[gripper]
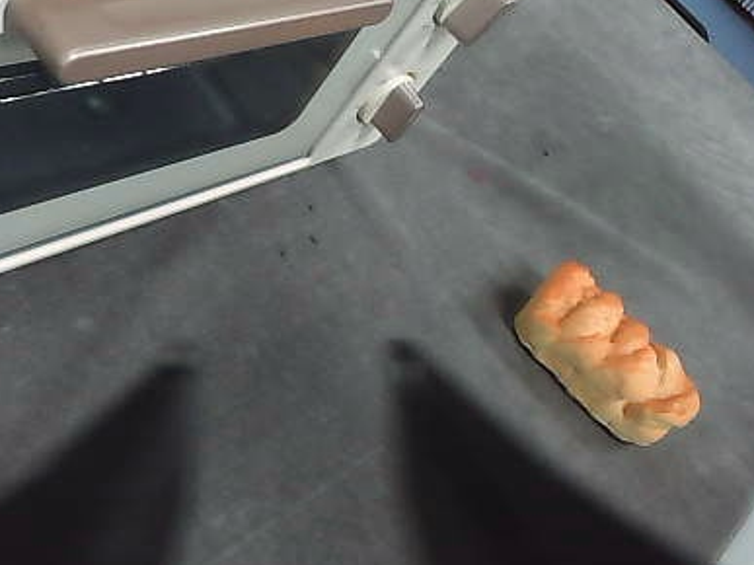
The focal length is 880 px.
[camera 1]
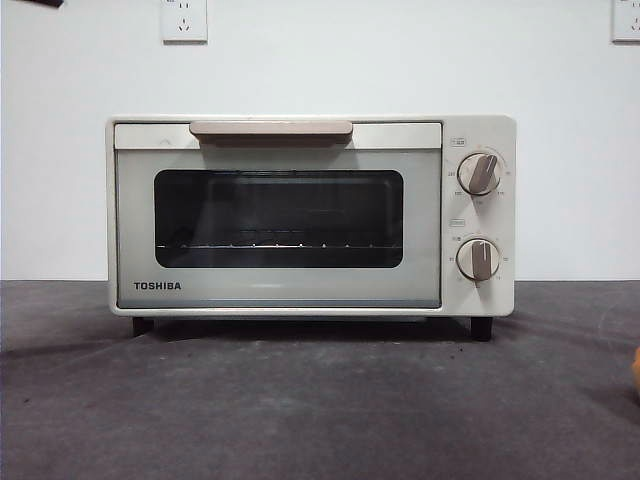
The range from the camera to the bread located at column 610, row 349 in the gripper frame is 48 centimeters.
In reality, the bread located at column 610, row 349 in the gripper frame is 6 centimeters wide.
